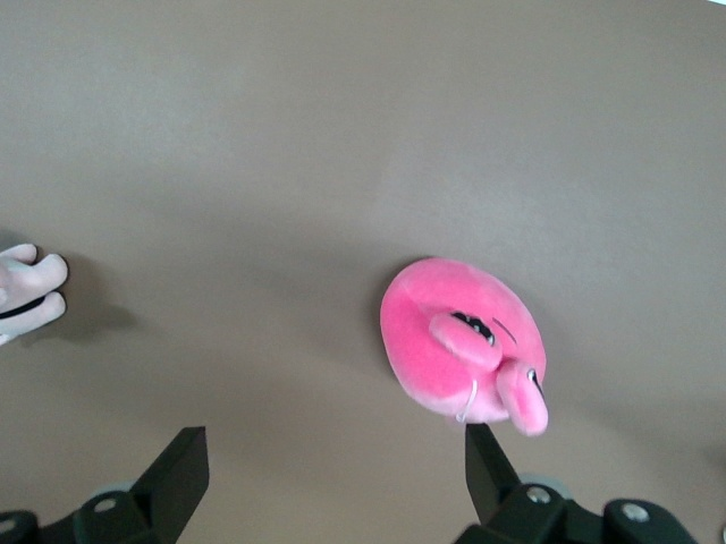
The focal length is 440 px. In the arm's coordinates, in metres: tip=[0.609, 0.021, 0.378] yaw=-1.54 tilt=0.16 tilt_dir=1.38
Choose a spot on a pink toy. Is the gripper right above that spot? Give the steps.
Pink toy: pixel (465, 350)
Going straight down, the gripper lands at: (398, 308)
Gap right in the picture: about 0.061 m
Gap up in the picture: about -0.017 m
Picture right, in the arm's axes = (cos(yaw), sin(yaw)) = (cos(-1.54), sin(-1.54)) = (0.031, -1.000)
Picture up, in the arm's axes = (-sin(yaw), cos(yaw)) = (1.000, 0.031)
Move = gap right * picture right + gap up * picture up = 0.061 * (0.031, -1.000) + (-0.017) * (1.000, 0.031) = (-0.015, -0.062) m
Target = tip + move = (0.609, 0.021) + (-0.015, -0.062) = (0.594, -0.041) m
Length of the move = sqrt((-0.015)^2 + (-0.062)^2) = 0.064 m
Lined up (within 0.02 m)? 0.064 >= 0.02, so no
